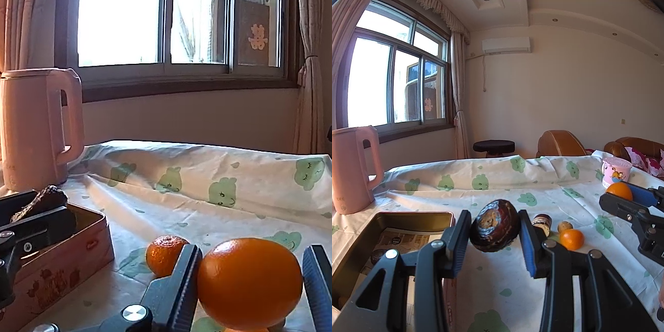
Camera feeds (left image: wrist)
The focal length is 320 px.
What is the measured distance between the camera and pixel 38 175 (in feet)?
1.794

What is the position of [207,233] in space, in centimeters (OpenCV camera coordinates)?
(4.8, 8.0, 36.2)

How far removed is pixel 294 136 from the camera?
7.571 ft

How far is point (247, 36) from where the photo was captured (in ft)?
6.510

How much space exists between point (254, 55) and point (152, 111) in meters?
1.002

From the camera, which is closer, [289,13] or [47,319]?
[47,319]

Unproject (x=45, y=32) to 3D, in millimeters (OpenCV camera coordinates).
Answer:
(-512, -514, 1114)

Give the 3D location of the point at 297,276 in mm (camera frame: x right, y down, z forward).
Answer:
(43, 38, 95)

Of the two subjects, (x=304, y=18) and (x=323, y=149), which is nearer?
(x=304, y=18)

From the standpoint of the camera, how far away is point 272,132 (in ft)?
7.023

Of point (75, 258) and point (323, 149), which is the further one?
point (323, 149)

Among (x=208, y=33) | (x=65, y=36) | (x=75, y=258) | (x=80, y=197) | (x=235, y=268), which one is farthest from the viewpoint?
(x=208, y=33)

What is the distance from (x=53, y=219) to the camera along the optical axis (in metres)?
0.166

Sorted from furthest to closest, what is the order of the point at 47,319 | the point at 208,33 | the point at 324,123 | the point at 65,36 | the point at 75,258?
1. the point at 324,123
2. the point at 208,33
3. the point at 65,36
4. the point at 75,258
5. the point at 47,319

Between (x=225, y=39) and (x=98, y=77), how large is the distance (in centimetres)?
91.6

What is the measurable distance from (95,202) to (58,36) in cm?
99.9

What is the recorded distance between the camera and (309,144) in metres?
2.215

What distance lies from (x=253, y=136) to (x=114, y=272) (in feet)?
6.140

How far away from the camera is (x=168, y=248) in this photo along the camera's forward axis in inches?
11.04

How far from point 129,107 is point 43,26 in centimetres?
56.6

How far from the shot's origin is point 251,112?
1.979 meters

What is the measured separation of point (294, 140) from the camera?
2316 millimetres

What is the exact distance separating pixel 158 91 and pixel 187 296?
1511mm
